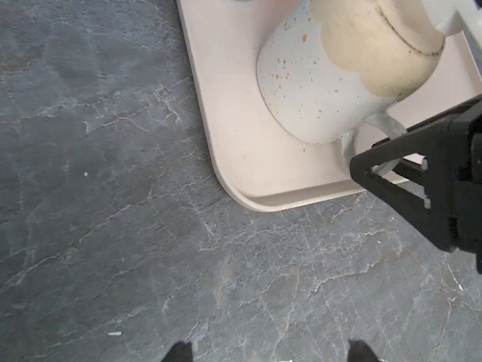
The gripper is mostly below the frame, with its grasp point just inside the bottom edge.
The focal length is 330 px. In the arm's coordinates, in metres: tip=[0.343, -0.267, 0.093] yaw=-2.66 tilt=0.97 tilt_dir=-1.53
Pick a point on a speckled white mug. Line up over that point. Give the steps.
Speckled white mug: at (343, 45)
Where the gripper would land: (173, 337)
Offset right in the picture ~ 0.055 m
Offset up in the picture ~ 0.135 m
Picture right, in the arm's axes = (cos(yaw), sin(yaw)) = (cos(-2.66), sin(-2.66)) = (-0.886, -0.463)
Picture up, in the arm's axes = (-sin(yaw), cos(yaw)) = (0.463, -0.886)
Move = offset right * picture right + offset up * picture up = 0.055 * (-0.886, -0.463) + 0.135 * (0.463, -0.886) = (0.014, -0.145) m
New position = tip + move = (0.343, -0.267) + (0.014, -0.145) = (0.357, -0.412) m
Length of the move = sqrt(0.014**2 + (-0.145)**2) = 0.146 m
Lined up before the move (within 0.02 m)? 0.146 >= 0.02, so no
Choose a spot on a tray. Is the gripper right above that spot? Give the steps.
Tray: at (237, 153)
Where the gripper would land: (173, 337)
Offset right in the picture ~ 0.029 m
Offset up in the picture ~ 0.097 m
Picture right, in the arm's axes = (cos(yaw), sin(yaw)) = (cos(-2.66), sin(-2.66)) = (-0.886, -0.463)
Picture up, in the arm's axes = (-sin(yaw), cos(yaw)) = (0.463, -0.886)
Move = offset right * picture right + offset up * picture up = 0.029 * (-0.886, -0.463) + 0.097 * (0.463, -0.886) = (0.019, -0.099) m
New position = tip + move = (0.343, -0.267) + (0.019, -0.099) = (0.362, -0.366) m
Length of the move = sqrt(0.019**2 + (-0.099)**2) = 0.101 m
Lined up (within 0.02 m)? 0.101 >= 0.02, so no
